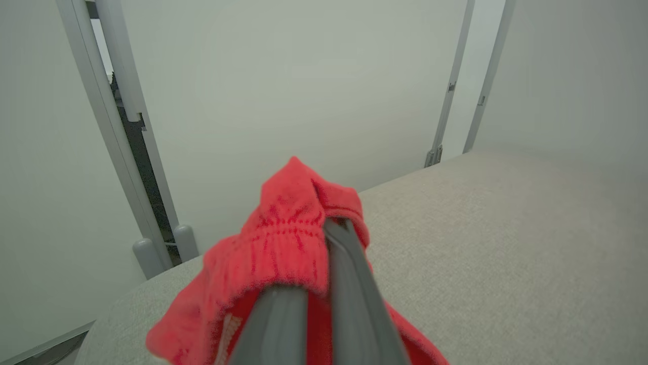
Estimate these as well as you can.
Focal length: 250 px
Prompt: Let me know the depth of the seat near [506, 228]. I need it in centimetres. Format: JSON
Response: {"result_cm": 37.7}

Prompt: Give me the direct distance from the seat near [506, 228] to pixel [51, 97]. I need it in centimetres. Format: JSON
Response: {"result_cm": 72.8}

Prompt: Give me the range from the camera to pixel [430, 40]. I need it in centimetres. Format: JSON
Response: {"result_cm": 81.9}

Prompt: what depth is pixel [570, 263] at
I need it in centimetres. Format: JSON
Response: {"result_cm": 31.4}

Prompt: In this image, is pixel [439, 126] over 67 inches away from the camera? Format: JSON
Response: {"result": false}

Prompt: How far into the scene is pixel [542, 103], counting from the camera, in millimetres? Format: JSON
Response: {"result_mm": 760}

